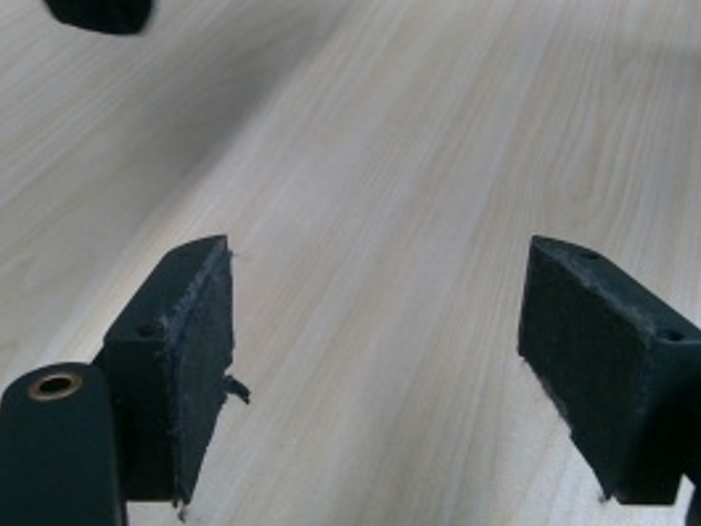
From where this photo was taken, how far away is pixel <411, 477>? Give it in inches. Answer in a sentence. I'd estimate 6.7 in.
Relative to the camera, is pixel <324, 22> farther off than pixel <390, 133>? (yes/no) yes
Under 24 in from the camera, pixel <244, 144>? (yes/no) yes
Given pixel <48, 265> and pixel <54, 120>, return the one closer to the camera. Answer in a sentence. Pixel <48, 265> sits closer.
